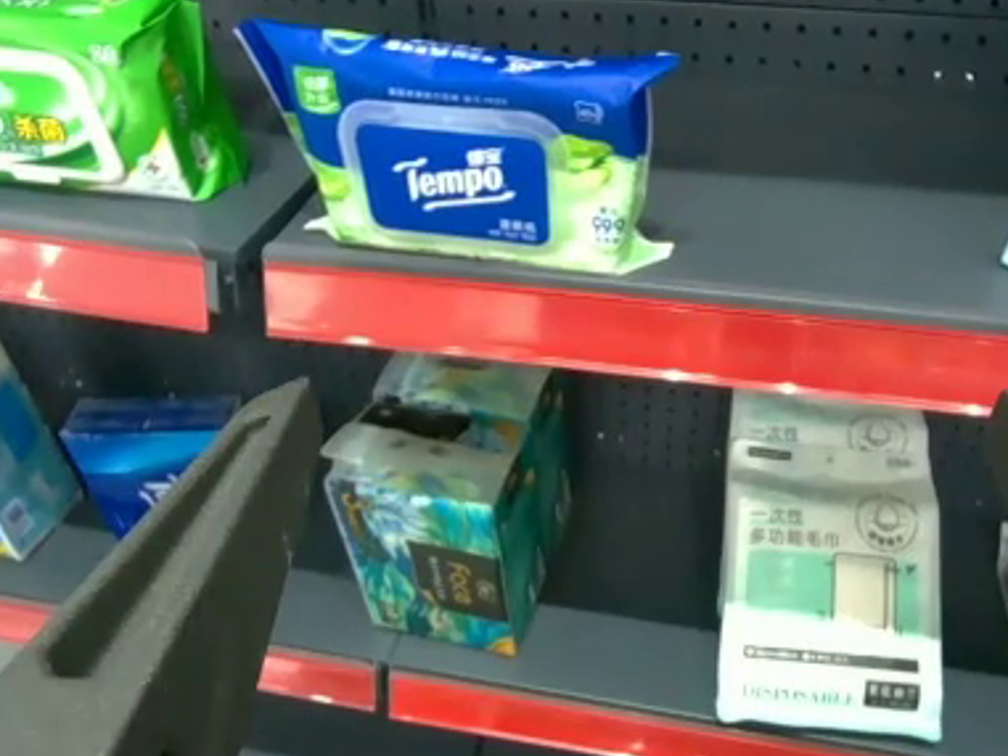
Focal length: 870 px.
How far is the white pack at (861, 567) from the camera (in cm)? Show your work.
Physical size ≈ 16.6 cm
Edge pixels: (726, 562), (937, 571)
Size in pixels = √((937 − 726)² + (571 − 562)²) = 211 px
Depth = focal length × physical size ÷ size in pixels = 870 × 16.6 ÷ 211 = 68.4 cm
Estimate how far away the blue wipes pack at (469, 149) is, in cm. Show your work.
Physical size ≈ 17.6 cm
Edge pixels: (291, 134), (647, 164)
Size in pixels = √((647 − 291)² + (164 − 134)²) = 357 px
Depth = focal length × physical size ÷ size in pixels = 870 × 17.6 ÷ 357 = 42.9 cm
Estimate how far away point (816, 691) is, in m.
0.66
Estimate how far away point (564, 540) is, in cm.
79.8
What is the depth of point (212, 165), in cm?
49.4
